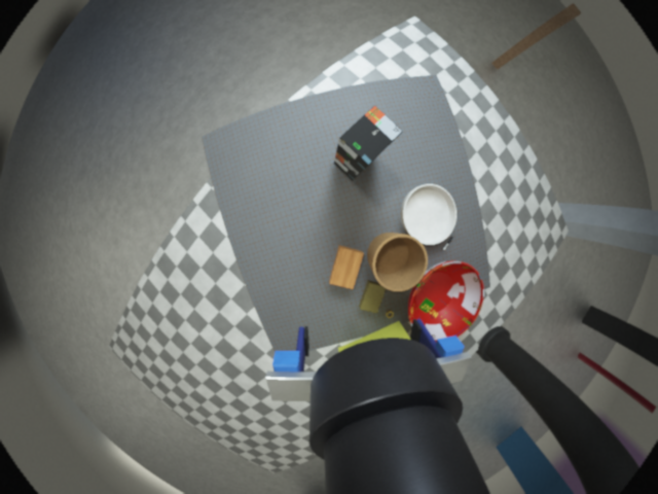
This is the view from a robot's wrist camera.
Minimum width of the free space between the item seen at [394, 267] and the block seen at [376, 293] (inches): 0.5
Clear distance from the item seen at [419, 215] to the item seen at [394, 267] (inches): 0.3
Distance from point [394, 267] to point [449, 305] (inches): 5.6
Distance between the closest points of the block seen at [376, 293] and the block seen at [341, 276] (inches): 0.9
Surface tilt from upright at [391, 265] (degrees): 90
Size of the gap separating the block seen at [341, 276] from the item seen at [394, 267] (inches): 0.3
